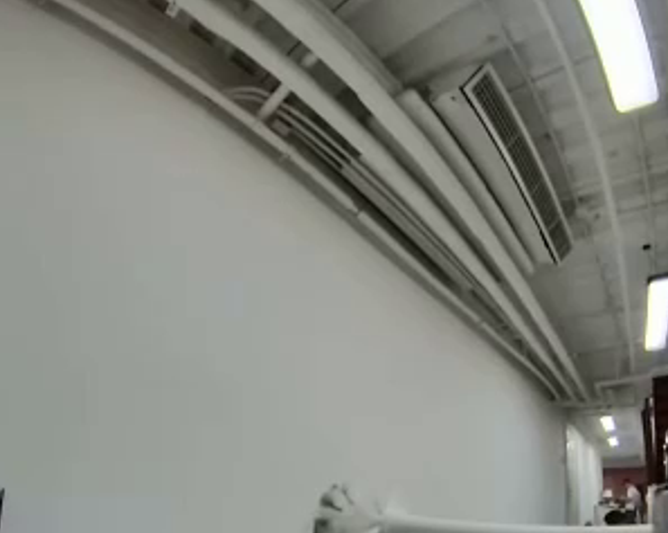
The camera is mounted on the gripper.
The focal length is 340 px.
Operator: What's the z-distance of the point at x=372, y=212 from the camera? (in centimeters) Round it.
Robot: 177 centimeters
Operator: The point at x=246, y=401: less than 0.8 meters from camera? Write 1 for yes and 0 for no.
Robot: 0
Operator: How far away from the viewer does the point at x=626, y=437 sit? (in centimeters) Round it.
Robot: 320 centimeters
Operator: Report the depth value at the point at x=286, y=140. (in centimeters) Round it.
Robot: 150 centimeters
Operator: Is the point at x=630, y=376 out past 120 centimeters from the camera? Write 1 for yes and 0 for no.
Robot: 1
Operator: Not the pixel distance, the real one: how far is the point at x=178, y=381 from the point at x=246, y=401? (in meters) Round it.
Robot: 0.23 meters
